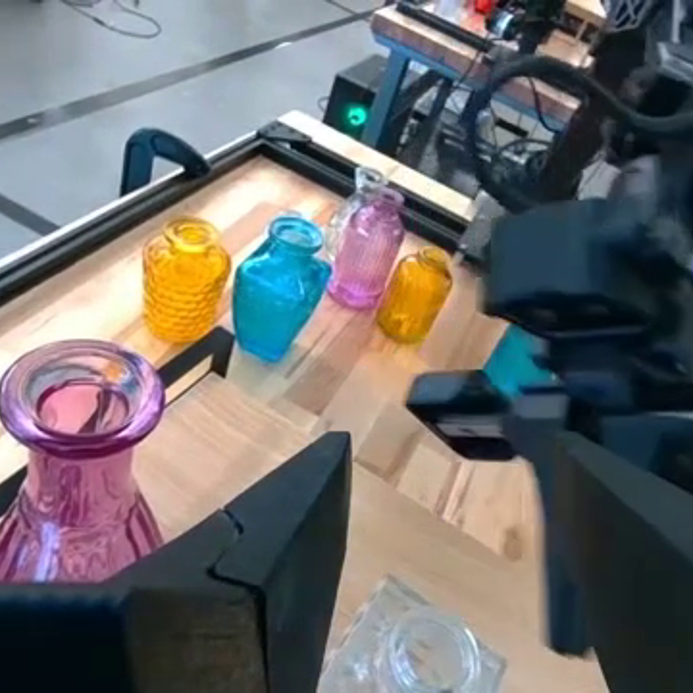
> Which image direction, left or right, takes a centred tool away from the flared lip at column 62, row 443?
right
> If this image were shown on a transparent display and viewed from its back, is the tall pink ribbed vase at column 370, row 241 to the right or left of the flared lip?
left
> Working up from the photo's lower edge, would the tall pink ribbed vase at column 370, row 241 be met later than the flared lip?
yes
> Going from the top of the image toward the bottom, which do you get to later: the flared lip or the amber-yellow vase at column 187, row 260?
the flared lip
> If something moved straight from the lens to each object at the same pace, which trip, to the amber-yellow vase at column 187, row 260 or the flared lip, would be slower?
the amber-yellow vase
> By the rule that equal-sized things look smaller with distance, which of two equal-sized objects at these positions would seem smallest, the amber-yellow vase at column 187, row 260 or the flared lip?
the amber-yellow vase
